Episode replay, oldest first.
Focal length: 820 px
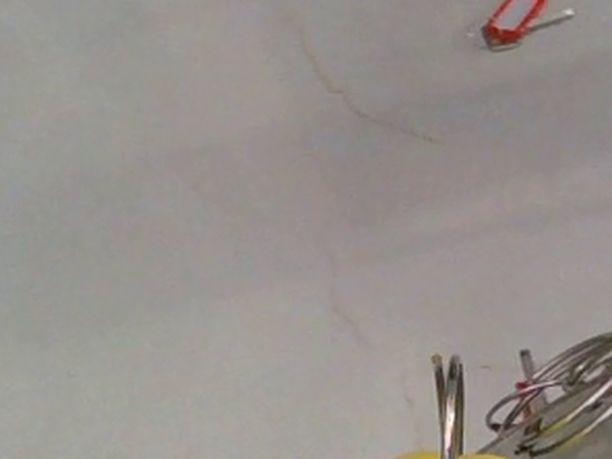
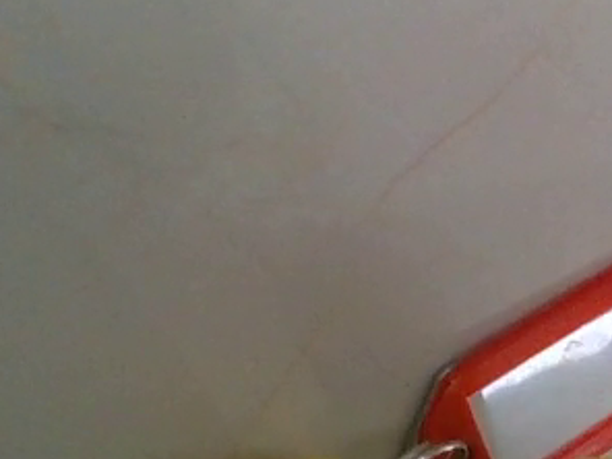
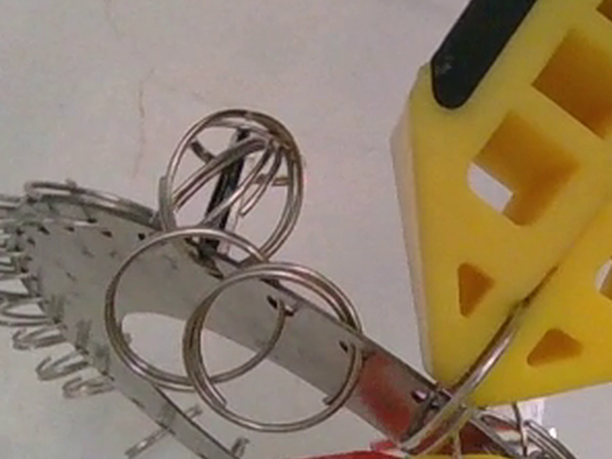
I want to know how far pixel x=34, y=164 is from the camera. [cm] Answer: Estimated at 27.2 centimeters.
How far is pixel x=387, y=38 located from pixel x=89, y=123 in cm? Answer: Roughly 11.5 centimeters.
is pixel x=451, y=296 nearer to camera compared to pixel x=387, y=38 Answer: Yes
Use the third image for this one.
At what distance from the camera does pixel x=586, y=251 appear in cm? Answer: It's about 8.9 centimeters away.
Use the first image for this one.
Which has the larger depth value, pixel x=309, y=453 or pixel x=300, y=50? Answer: Pixel x=300, y=50 lies farther out.
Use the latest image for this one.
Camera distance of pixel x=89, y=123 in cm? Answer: 28.1 centimeters or so.
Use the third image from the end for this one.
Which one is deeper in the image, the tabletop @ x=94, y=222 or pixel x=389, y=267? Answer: The more distant is the tabletop @ x=94, y=222.
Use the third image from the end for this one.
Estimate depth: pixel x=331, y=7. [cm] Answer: Approximately 50.0 centimeters.
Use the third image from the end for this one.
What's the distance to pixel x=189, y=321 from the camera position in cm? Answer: Close to 39.5 centimeters.
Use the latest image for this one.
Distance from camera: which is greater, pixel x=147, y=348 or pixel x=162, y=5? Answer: That would be pixel x=162, y=5.
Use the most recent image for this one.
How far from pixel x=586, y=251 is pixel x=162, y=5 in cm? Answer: I'd say 24.5 centimeters.
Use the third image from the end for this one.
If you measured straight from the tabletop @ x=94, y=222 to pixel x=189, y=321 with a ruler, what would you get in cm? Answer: Best guess: 9.4 centimeters.
